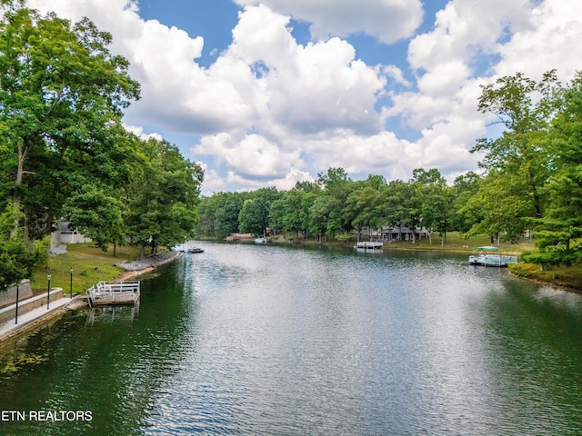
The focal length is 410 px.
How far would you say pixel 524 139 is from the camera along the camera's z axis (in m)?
46.5

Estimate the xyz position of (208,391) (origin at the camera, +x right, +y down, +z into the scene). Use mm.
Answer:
(-3077, 6477, 15156)

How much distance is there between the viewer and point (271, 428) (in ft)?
40.9

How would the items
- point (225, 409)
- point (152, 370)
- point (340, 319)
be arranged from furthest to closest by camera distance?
point (340, 319), point (152, 370), point (225, 409)

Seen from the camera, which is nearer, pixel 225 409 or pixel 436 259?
pixel 225 409

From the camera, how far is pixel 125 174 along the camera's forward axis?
106 ft

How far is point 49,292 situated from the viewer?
2658 cm

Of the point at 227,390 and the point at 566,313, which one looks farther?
the point at 566,313

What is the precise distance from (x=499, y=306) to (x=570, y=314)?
4.49 m

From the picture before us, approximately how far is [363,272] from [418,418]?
124ft

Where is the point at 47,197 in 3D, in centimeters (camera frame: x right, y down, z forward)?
(-1856, -156, 3094)

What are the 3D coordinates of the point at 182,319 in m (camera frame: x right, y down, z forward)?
(-6.99, 6.52, 26.08)

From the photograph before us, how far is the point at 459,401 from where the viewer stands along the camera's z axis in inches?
575

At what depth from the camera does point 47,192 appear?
31891 millimetres

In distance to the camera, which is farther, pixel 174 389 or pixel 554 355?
pixel 554 355

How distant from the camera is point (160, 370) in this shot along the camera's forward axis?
1714cm

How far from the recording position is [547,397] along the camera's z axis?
14836mm

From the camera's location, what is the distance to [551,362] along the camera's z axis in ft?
60.7

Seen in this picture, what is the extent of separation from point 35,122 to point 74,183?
4671 mm

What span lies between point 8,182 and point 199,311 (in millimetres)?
17167

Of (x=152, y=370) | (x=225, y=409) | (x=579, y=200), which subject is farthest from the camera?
(x=579, y=200)

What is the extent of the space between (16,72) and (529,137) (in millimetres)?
49192

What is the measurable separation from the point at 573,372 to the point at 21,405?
21.2m
